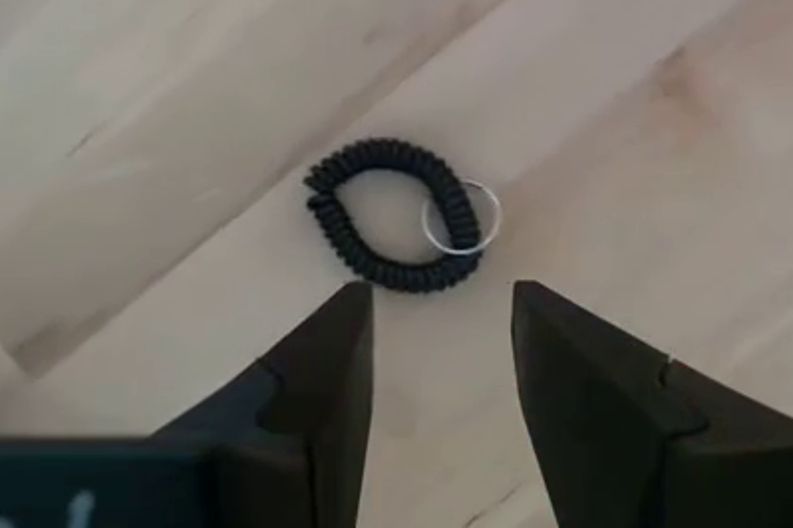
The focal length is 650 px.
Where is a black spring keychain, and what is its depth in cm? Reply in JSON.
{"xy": [392, 155], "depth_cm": 20.4}
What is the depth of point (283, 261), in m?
0.21
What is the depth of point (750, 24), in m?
0.21
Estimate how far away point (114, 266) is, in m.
0.21
